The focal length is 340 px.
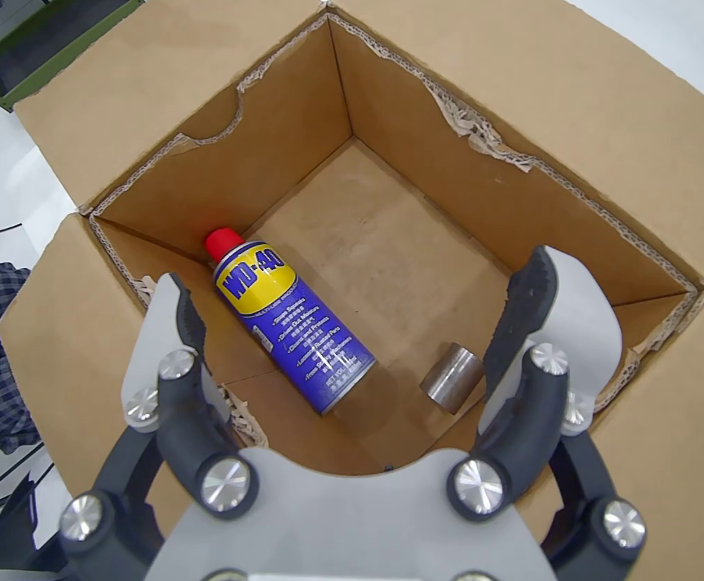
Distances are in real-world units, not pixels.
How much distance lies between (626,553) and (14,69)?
1.802 m

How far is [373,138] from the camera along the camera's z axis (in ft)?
1.095

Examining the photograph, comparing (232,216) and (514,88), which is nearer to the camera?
(514,88)

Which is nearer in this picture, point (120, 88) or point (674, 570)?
point (674, 570)

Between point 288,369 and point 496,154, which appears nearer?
point 496,154

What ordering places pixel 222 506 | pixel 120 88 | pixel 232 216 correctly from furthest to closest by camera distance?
pixel 232 216 > pixel 120 88 > pixel 222 506

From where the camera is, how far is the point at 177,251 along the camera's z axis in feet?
1.011

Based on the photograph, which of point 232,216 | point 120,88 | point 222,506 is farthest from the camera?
point 232,216

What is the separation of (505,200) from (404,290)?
13.4 cm

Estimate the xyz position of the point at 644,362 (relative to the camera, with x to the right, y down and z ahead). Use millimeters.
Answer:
(151, 39, 165)

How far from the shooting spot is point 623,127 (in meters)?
0.177

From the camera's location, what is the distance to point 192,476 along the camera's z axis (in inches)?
2.67

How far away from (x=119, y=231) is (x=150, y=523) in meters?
0.224

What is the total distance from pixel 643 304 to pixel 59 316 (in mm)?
369

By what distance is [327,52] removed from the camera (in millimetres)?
247

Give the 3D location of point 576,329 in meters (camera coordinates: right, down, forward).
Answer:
(0.054, 0.010, 0.079)

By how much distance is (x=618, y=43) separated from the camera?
0.189m

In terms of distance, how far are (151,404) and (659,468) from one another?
0.734ft

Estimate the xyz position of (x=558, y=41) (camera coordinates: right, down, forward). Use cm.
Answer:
(13.7, -16.5, 19.4)

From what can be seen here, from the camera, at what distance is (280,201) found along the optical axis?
36.3cm

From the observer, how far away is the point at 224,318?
0.916 ft

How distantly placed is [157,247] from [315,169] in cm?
17.7

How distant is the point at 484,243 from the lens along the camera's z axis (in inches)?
12.73
